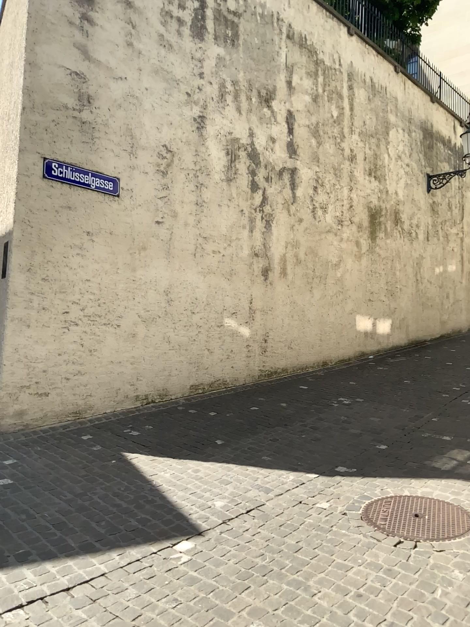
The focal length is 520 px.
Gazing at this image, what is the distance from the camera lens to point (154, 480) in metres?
4.08

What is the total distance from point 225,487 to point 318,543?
1.08m

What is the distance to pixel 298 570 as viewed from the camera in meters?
2.83

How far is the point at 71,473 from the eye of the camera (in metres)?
4.11

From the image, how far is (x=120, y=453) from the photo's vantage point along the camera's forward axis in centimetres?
458

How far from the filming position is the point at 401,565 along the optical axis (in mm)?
2906

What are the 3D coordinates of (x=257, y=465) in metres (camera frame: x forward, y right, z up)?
(4.58, 0.18, -1.35)

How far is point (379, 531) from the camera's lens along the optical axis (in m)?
3.30

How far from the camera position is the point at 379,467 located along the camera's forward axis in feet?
14.7

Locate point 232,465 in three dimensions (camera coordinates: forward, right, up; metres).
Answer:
(4.55, -0.03, -1.34)

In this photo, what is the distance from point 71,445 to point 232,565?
2368 mm

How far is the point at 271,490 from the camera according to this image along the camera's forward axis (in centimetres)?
402

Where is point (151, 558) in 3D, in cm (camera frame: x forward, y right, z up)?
(296, -48, -140)

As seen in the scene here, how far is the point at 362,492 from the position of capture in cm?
397
